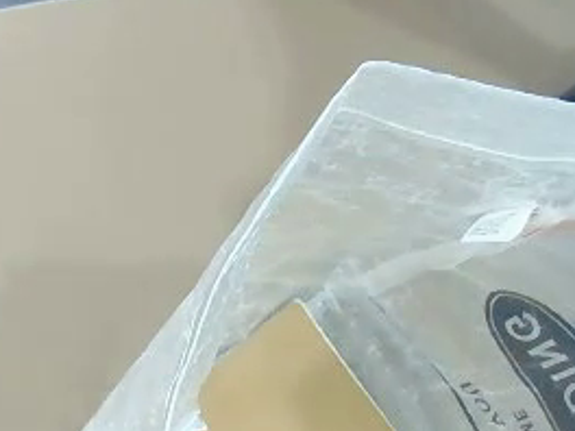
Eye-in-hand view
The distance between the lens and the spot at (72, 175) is 430mm.
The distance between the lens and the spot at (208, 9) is 493mm.
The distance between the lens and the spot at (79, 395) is 394mm.
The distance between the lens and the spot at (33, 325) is 397mm.
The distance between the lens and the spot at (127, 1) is 477mm.
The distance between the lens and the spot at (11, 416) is 379mm.
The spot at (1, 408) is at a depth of 378mm.
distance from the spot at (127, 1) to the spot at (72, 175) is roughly 123mm
